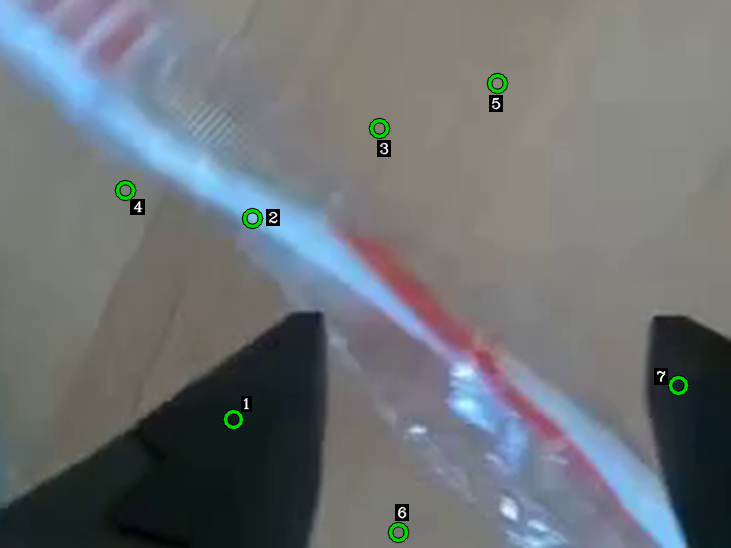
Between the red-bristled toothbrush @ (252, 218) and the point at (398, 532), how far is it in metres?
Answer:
0.055
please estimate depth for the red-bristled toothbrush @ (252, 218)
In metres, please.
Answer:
0.142
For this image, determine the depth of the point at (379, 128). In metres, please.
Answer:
0.145
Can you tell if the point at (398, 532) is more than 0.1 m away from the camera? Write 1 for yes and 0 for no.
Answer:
1
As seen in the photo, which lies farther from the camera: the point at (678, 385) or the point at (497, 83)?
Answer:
point at (497, 83)
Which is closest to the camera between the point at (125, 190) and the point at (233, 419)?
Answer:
point at (233, 419)
